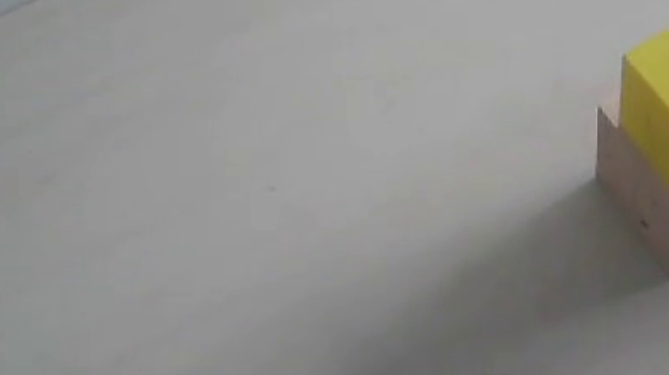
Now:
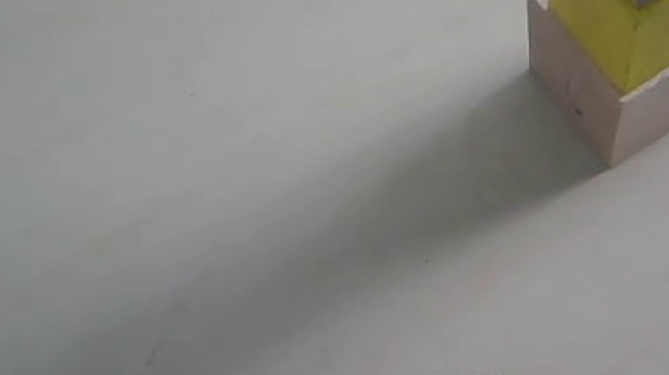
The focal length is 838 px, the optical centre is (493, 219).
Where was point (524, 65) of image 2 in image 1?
[591, 174]
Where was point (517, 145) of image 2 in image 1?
[582, 252]
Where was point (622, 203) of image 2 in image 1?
out of view
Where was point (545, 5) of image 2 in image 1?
[615, 122]
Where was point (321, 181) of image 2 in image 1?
[389, 277]
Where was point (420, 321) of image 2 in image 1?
out of view
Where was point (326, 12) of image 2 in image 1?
[404, 116]
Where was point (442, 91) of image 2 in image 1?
[511, 195]
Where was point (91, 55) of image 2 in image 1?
[183, 147]
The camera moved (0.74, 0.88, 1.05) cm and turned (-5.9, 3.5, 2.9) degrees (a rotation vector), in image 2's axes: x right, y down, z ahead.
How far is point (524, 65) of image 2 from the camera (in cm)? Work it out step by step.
Same point in image 1: (591, 174)
Lens distortion: small
Corrected for the turn = (591, 174) rotated by (5.9, -3.5, -2.9) degrees = (536, 83)
Parallax in y = 83 - 65 = 18 px
Pixels from centre = 83 - 219 = -136 px
Depth = (focal length * move down - pixels from centre * move ahead) / parallax = (838 * 0.88 - (-136) * 1.05) / 18 = (737.44 - (-142.8)) / 18 = 880.24 / 18 = 48.9 cm
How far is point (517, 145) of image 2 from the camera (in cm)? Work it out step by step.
Same point in image 1: (582, 252)
Lens distortion: small
Corrected for the turn = (582, 252) rotated by (5.9, -3.5, -2.9) degrees = (530, 162)
Parallax in y = 162 - 145 = 17 px
Pixels from centre = 162 - 219 = -57 px
Depth = (focal length * move down - pixels from centre * move ahead) / parallax = (838 * 0.88 - (-57) * 1.05) / 17 = (737.44 - (-59.85)) / 17 = 797.29 / 17 = 46.9 cm
